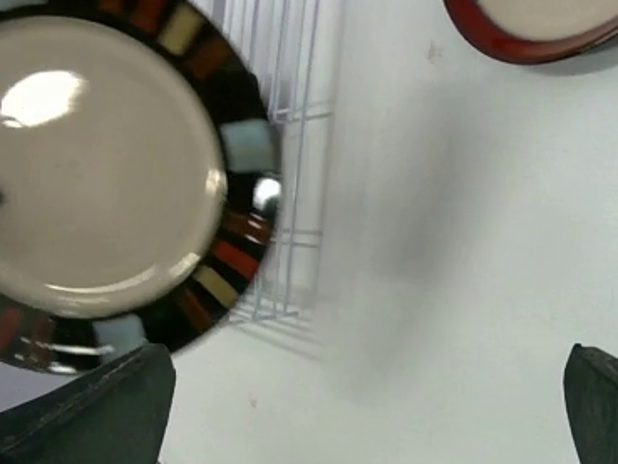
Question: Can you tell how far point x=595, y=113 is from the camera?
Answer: 0.335 m

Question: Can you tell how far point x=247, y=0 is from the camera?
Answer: 0.703 m

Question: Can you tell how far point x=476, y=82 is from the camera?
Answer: 0.412 m

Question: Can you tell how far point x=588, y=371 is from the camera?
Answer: 0.125 m

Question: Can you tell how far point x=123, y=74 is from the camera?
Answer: 0.351 m

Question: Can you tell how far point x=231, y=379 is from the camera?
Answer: 0.659 m

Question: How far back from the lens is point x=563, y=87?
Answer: 0.354 m

